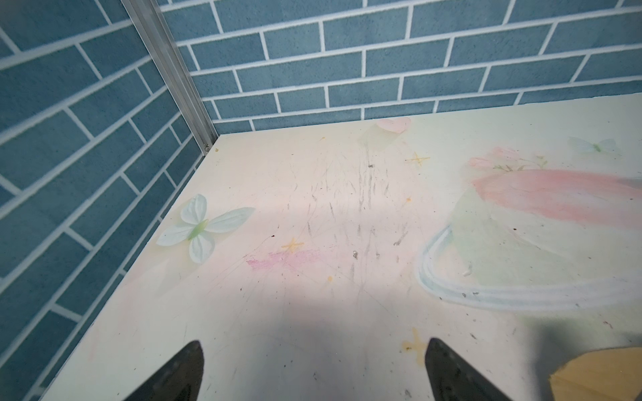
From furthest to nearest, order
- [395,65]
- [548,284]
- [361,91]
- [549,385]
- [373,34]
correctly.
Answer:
1. [361,91]
2. [395,65]
3. [373,34]
4. [548,284]
5. [549,385]

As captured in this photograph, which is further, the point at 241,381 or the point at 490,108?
the point at 490,108

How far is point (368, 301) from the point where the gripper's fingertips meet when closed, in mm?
108

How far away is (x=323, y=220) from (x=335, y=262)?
0.175ft

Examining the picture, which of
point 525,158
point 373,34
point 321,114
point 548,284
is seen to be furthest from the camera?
point 321,114

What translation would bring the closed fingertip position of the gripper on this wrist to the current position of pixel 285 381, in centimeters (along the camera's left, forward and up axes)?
(1.9, 6.8, -5.8)

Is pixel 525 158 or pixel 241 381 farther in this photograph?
pixel 525 158

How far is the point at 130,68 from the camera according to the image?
1.076ft

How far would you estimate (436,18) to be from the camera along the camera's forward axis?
0.314 meters

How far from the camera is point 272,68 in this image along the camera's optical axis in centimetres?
38.2

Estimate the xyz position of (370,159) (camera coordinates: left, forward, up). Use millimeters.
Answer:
(-82, 315, 78)

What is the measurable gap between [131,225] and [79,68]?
18.4cm

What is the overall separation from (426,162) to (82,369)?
40.6 centimetres

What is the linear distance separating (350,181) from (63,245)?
334 mm

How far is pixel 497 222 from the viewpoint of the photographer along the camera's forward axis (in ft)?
0.724

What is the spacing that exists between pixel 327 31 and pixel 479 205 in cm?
31.0

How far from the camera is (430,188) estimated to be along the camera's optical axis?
10.29 inches

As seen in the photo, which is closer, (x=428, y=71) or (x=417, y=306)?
(x=417, y=306)

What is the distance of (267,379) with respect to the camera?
16.5 centimetres

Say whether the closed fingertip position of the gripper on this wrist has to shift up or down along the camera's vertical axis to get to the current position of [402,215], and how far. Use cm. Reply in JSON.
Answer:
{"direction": "up", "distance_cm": 5.4}

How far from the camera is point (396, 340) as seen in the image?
0.552 feet

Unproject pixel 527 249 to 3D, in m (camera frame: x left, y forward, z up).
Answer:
(-0.190, 0.198, -0.025)

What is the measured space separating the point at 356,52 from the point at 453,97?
17.9 cm

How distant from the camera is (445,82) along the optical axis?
1.206ft

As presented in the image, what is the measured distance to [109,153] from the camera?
29.8cm

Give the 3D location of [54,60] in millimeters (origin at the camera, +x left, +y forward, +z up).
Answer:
(279, 245, 162)

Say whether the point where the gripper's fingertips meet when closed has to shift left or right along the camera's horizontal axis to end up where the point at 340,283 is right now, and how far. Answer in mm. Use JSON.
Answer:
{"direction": "right", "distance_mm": 26}
